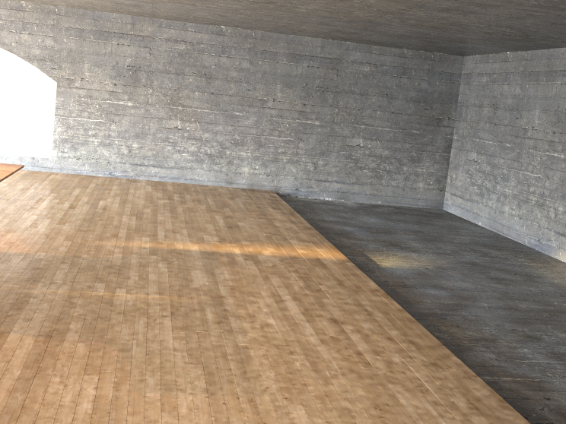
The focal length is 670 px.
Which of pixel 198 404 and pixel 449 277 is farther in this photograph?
pixel 449 277

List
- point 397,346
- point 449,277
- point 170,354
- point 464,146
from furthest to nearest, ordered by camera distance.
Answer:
point 464,146
point 449,277
point 397,346
point 170,354

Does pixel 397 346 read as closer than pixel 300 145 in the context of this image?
Yes

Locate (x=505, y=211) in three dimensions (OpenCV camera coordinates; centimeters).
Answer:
(314, -1, 959)

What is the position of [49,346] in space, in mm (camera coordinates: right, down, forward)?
(-1310, 750, 3771)

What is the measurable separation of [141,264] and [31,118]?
5.75 metres

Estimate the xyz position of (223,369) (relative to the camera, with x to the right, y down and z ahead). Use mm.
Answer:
(-330, 866, 3742)

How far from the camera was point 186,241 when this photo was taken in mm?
6687

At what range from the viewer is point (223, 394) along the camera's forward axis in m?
3.44

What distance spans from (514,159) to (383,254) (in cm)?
312

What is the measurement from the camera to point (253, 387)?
3569 mm

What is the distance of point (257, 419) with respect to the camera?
3.22 m

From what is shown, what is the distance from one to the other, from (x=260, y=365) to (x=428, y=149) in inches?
320

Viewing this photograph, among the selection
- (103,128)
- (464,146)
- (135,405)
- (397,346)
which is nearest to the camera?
(135,405)

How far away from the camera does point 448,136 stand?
11.3 meters

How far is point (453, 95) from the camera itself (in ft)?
36.8

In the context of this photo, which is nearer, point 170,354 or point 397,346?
point 170,354

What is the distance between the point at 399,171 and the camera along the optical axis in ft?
37.1

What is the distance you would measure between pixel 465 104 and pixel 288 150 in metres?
2.99

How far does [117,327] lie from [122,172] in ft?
21.6

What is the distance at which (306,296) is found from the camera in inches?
208

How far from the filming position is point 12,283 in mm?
4760

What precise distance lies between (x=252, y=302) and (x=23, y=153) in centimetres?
684
